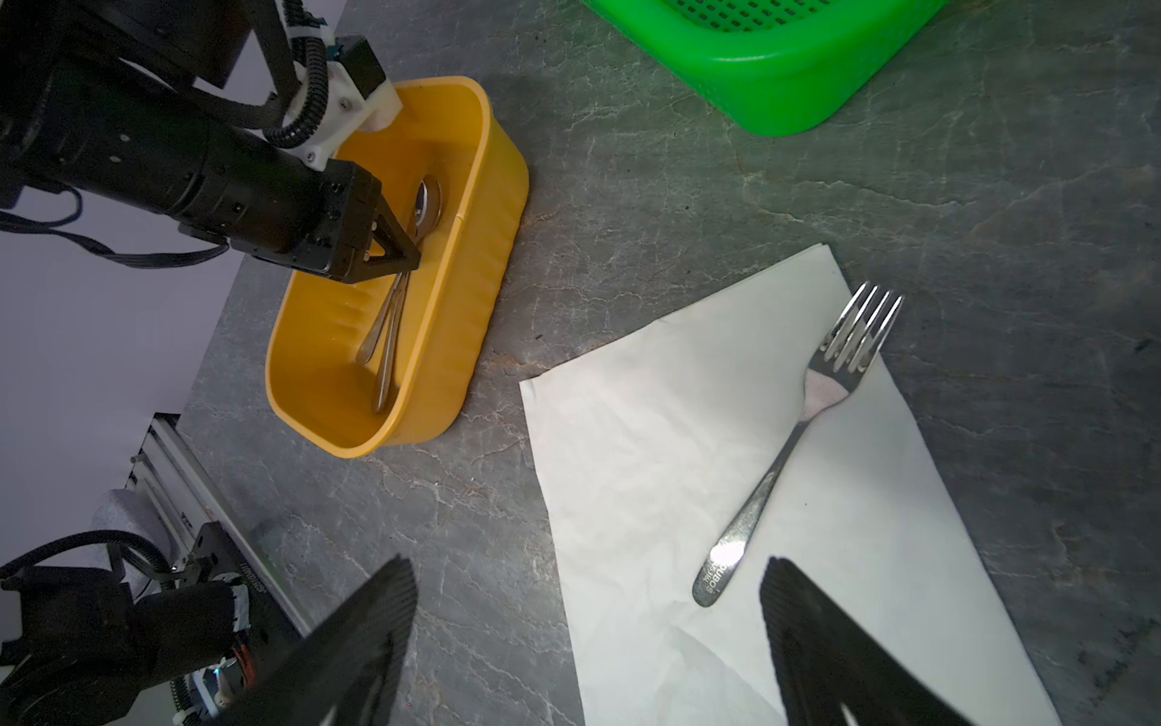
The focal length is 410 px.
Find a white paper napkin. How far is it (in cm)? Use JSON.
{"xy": [660, 452], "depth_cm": 22.8}
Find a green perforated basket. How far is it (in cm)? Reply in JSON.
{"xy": [773, 95], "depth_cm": 18.7}
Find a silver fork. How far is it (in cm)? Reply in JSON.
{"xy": [809, 403], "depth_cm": 19.9}
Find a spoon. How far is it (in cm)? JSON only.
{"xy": [426, 202], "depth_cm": 34.6}
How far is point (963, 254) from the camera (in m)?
0.187
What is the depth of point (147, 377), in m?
0.509
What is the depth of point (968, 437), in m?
0.174
